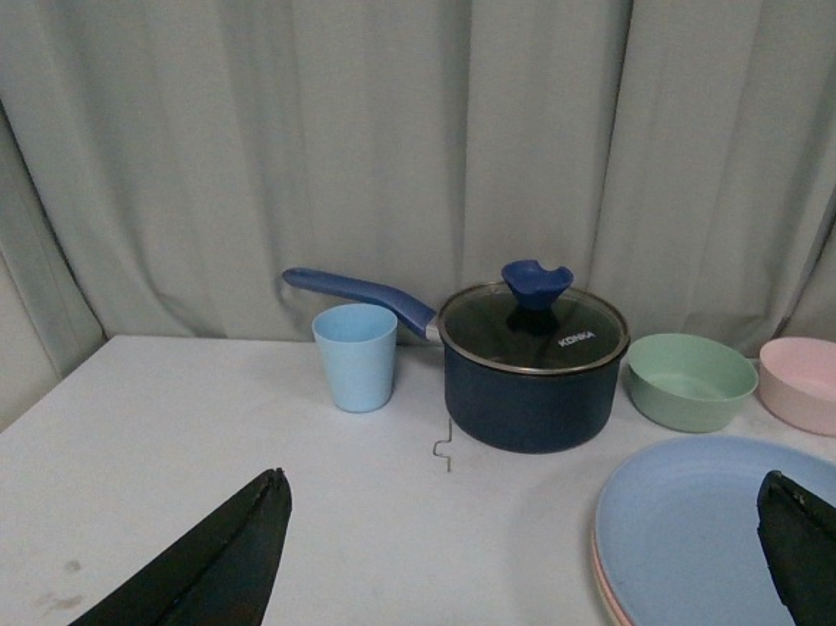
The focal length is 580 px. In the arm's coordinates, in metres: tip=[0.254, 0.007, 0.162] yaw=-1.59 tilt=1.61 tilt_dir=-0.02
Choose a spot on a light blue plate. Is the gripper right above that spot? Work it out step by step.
Light blue plate: at (677, 517)
Going straight down, the gripper lands: below the picture
Gap right in the picture ≈ 0.160 m
Gap up in the picture ≈ 0.238 m
Picture right, in the arm's axes = (cos(yaw), sin(yaw)) = (cos(-1.59), sin(-1.59)) = (-0.019, -1.000)
Picture up, in the arm's axes = (-sin(yaw), cos(yaw)) = (1.000, -0.019)
Move = gap right × picture right + gap up × picture up = 0.160 × (-0.019, -1.000) + 0.238 × (1.000, -0.019) = (0.235, -0.165) m
Goal = tip + move = (0.254, 0.007) + (0.235, -0.165) = (0.489, -0.158) m
Distance to move = √(0.235² + (-0.165)²) = 0.287 m
Lined up (within 0.02 m)? 0.287 ≥ 0.02, so no
